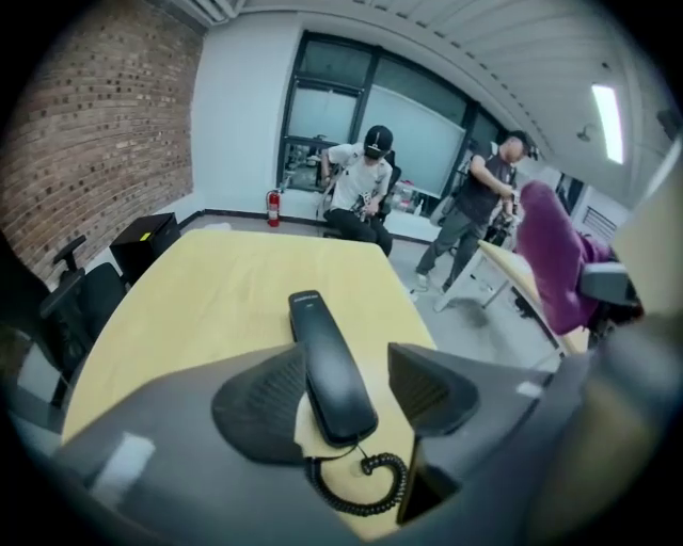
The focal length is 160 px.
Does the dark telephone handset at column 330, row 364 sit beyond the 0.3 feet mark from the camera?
Yes.
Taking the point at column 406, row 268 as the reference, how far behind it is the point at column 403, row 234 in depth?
Approx. 2.1 feet.
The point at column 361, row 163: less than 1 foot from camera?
No.
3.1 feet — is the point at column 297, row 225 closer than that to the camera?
No.
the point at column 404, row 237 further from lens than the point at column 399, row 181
Yes.
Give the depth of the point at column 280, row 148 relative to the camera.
Approx. 5.6 feet.
